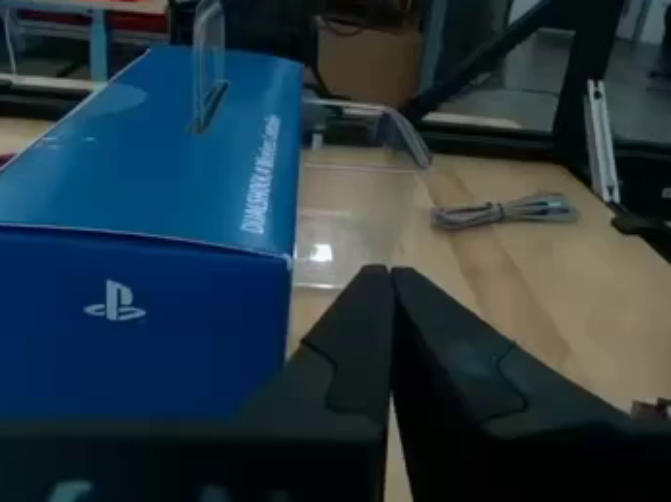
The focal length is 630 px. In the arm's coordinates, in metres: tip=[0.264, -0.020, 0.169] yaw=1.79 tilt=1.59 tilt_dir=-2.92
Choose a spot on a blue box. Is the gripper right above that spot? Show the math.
Blue box: at (134, 245)
Going straight down, the gripper lands: below the image
Error right in the image ≈ -0.049 m
Error up in the image ≈ 0.009 m
Image right, in the arm's axes = (cos(yaw), sin(yaw)) = (cos(1.79), sin(1.79)) = (-0.217, 0.976)
Image up, in the arm's axes = (-sin(yaw), cos(yaw)) = (-0.976, -0.217)
Move = error right × image right + error up × image up = -0.049 × (-0.217, 0.976) + 0.009 × (-0.976, -0.217) = (0.002, -0.050) m
New position = tip + move = (0.264, -0.020) + (0.002, -0.050) = (0.266, -0.070) m
Length of the move = √(0.002² + (-0.050)²) = 0.050 m
Lined up (within 0.02 m)? 0.050 ≥ 0.02, so no
